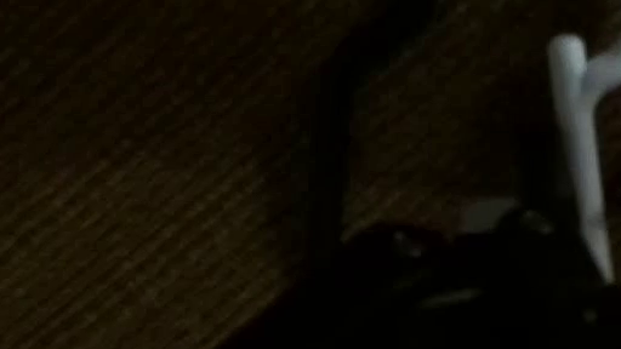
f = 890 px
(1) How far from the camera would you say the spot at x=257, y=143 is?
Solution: 185 millimeters.
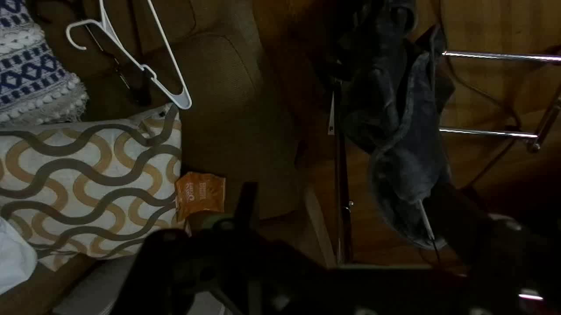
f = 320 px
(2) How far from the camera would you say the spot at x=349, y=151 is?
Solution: 1324 millimeters.
